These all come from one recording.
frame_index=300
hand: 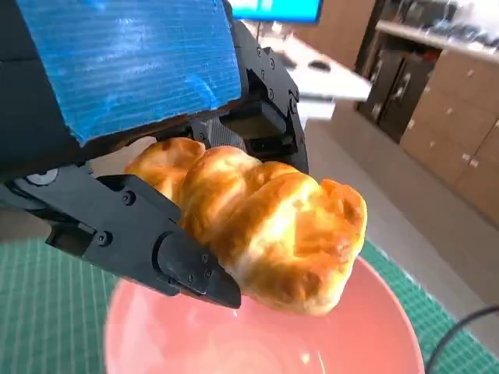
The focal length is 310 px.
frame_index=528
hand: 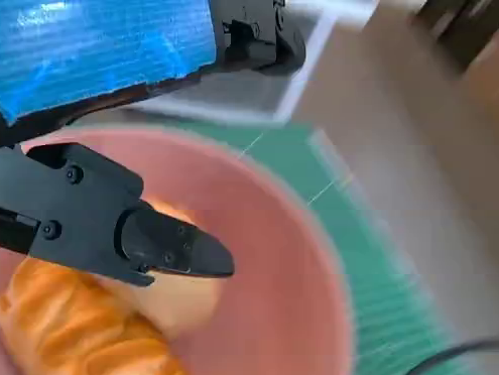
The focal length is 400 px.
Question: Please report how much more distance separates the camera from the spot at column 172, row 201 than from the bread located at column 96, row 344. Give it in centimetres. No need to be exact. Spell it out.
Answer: seven centimetres

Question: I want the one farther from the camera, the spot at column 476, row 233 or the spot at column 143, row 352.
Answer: the spot at column 476, row 233

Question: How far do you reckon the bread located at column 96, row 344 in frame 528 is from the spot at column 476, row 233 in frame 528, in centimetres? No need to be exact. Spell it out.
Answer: one hundred sixty-nine centimetres

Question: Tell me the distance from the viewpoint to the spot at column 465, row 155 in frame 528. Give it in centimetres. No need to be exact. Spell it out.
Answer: one hundred ninety-five centimetres

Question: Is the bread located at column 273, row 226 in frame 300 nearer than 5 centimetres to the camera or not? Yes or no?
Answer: no

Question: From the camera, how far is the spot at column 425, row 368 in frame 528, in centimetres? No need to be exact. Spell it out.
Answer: twenty-nine centimetres

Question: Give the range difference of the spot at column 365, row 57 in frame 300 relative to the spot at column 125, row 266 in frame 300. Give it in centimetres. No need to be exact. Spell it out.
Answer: two hundred ninety centimetres

